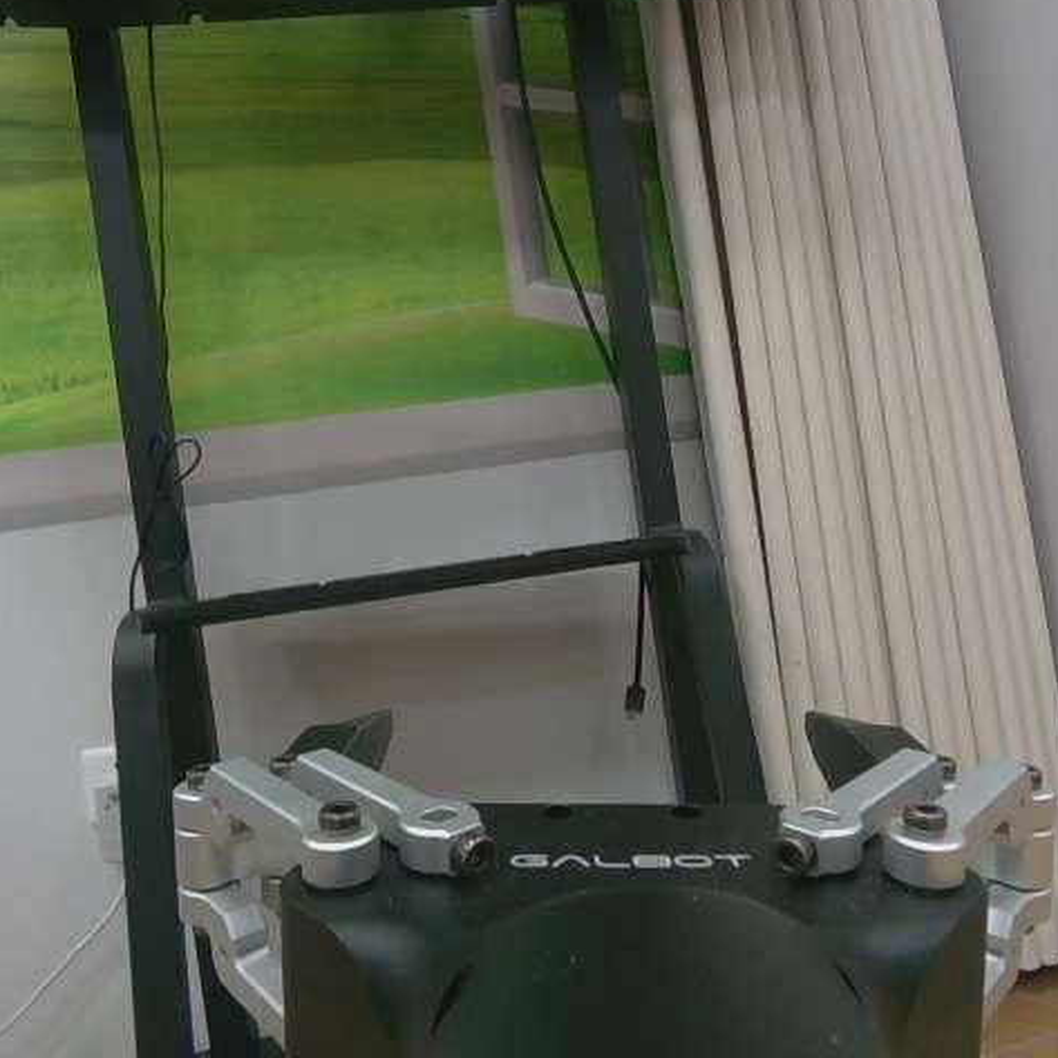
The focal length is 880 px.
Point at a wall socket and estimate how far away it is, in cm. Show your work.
Pixel: (99, 813)
Edges: (97, 748), (106, 860)
Span in the image = sqrt((106 - 97)^2 + (860 - 748)^2) = 112 px
True span: about 12.4 cm
Distance = focal length * true span / span in the image = 880 * 12.4 / 112 = 97.4 cm
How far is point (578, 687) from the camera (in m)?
1.086
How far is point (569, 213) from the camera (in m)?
1.087
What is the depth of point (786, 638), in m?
0.980
